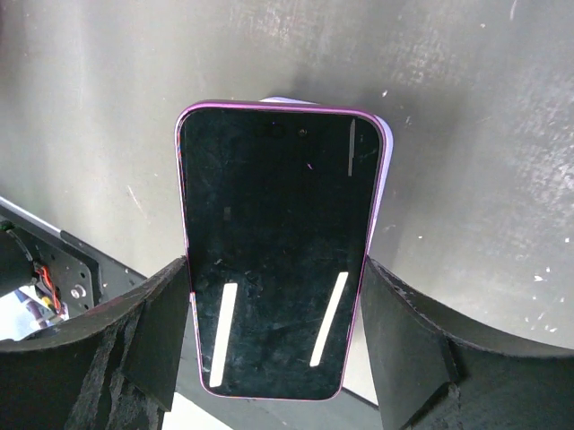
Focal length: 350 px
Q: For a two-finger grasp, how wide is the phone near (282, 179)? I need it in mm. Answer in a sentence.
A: To grasp the phone near (282, 179), the gripper must open about 69 mm.
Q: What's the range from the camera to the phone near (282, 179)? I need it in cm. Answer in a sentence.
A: In camera coordinates, the phone near (282, 179) has a depth of 12.2 cm.
